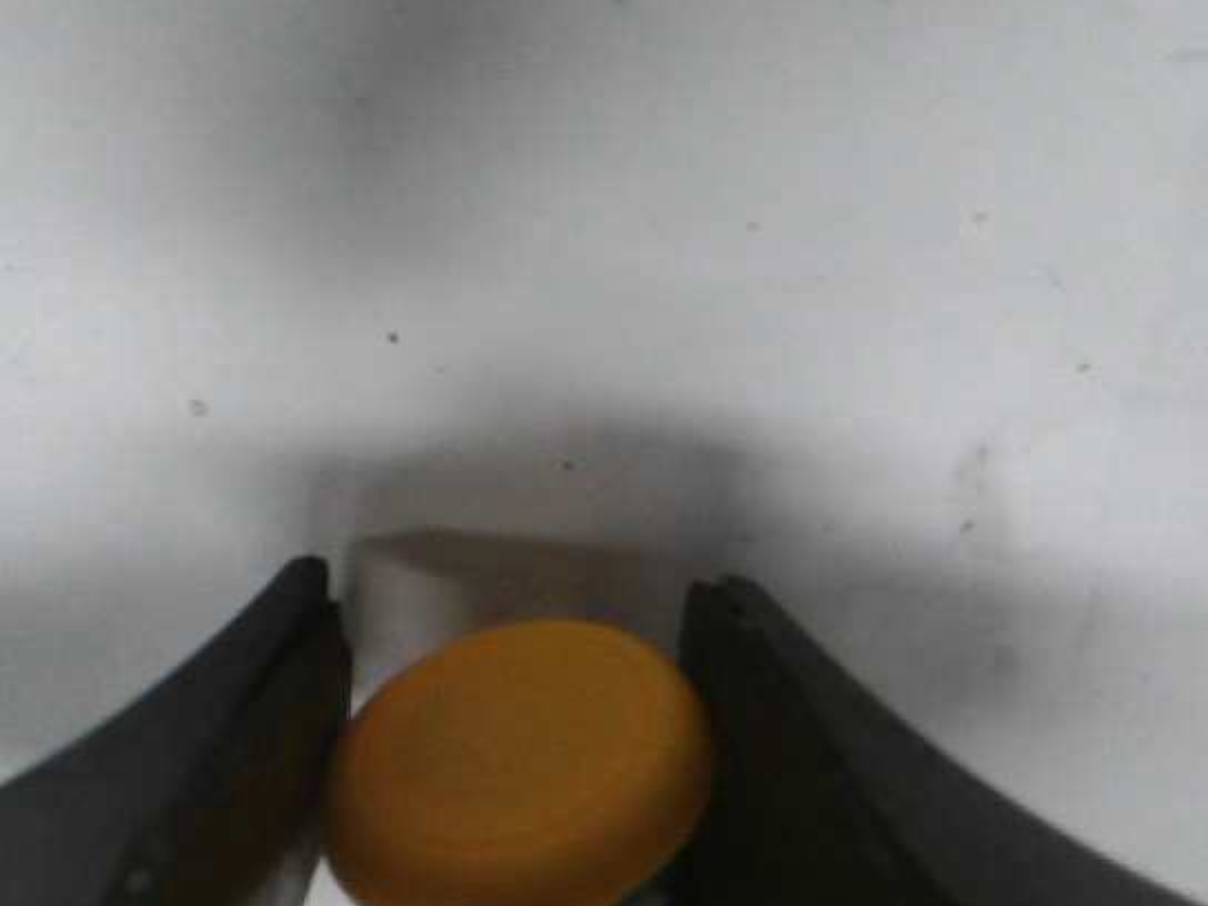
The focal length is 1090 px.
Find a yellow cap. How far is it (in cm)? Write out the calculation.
Position in the image: (520, 780)
Edge pixels: (329, 783), (711, 783)
Size in the image = 711 - 329 = 382 px
True size ~ 3.5 cm
Distance = focal length * true size / size in the image = 1090 * 3.5 / 382 = 10.0 cm
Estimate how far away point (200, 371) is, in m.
0.118
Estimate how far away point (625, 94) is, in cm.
11.5
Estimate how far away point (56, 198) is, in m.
0.111
